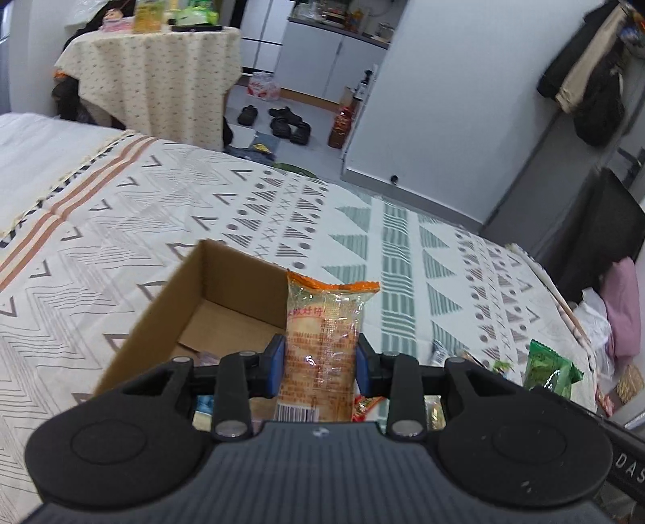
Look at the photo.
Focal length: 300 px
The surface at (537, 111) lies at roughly 1093 millimetres from the camera.
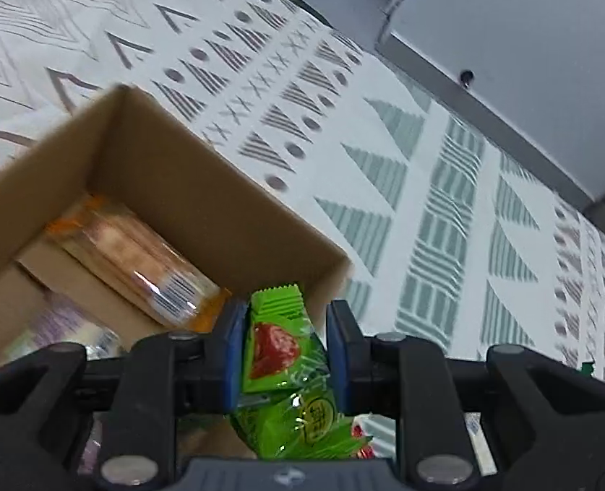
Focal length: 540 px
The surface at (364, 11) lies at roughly 1611 millimetres from the camera.
